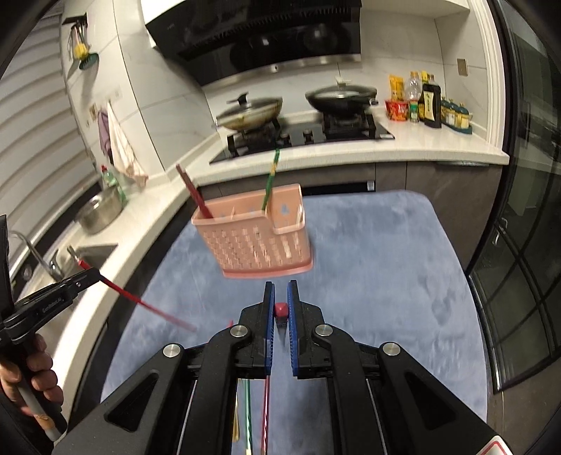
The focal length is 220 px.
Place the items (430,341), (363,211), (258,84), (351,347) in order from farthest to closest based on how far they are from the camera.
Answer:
1. (258,84)
2. (363,211)
3. (430,341)
4. (351,347)

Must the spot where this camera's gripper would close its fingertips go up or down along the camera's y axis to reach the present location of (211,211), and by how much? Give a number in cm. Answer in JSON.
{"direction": "up", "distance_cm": 8.2}

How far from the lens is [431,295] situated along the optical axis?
294 mm

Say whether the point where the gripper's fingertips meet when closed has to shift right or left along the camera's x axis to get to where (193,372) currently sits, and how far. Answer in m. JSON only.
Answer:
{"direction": "left", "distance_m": 0.033}

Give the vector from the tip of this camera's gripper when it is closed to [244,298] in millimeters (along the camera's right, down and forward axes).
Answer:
(-71, 81, 260)

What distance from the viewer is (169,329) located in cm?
36.3

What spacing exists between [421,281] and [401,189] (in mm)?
510

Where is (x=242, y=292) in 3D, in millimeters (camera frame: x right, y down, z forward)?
(-74, 109, 399)

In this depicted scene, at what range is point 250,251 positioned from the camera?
0.377 metres

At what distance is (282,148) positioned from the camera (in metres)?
0.793

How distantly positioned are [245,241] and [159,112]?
2.689ft

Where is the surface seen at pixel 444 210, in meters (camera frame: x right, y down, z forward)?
(0.685, -0.104, 0.727)

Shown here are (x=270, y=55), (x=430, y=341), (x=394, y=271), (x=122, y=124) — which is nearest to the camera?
(x=430, y=341)

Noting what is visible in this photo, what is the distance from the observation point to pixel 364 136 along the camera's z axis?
731 mm

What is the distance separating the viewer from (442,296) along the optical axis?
28.4cm

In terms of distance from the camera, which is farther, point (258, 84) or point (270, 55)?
point (258, 84)

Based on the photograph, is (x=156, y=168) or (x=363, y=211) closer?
(x=363, y=211)

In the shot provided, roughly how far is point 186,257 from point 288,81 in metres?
1.057

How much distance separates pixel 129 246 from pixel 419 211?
78.0cm

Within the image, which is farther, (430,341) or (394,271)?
(394,271)

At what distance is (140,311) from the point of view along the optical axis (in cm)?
41.0

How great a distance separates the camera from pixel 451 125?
2.388 ft

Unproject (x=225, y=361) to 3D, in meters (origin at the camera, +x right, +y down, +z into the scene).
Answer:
(-0.018, 0.041, 0.060)

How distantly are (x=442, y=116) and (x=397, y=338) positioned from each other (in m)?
1.161

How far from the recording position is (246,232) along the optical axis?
0.345 meters

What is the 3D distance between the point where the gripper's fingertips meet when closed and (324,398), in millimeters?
215

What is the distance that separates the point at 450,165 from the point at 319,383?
813 millimetres
